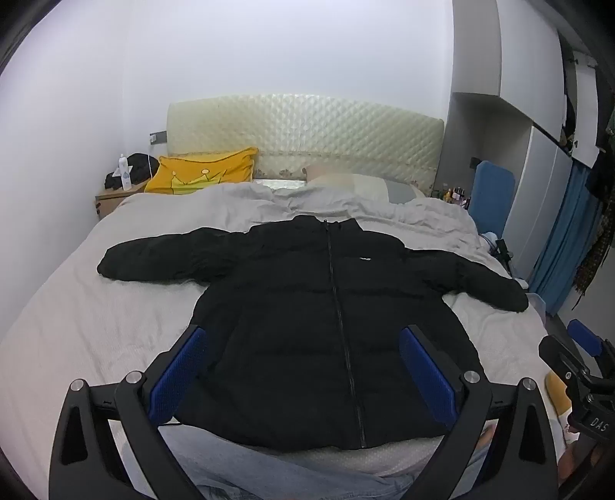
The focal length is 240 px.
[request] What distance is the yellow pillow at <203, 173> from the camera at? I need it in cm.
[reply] 114.1 centimetres.
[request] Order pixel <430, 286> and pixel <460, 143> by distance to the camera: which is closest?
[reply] Pixel <430, 286>.
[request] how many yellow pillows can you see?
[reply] just one
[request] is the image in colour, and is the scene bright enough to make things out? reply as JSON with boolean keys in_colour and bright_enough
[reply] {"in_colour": true, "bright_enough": true}
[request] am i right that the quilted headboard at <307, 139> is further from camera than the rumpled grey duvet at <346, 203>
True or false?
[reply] True.
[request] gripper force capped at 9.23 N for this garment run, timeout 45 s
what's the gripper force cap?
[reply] 9.23 N
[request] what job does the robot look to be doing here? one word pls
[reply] Folding
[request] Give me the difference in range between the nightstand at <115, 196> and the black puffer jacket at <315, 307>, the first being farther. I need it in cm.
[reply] 58.1 centimetres.
